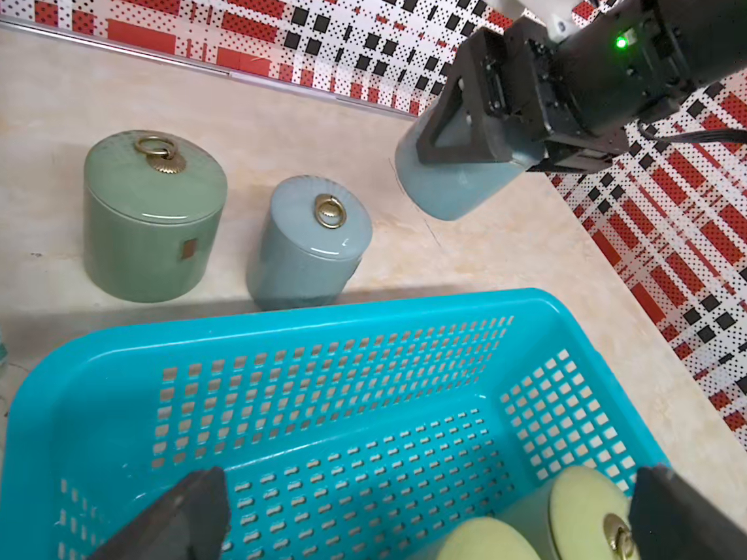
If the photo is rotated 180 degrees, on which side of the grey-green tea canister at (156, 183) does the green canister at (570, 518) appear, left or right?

left

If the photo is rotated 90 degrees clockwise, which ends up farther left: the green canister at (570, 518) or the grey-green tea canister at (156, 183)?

the green canister

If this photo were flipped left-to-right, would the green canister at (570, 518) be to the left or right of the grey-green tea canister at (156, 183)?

left

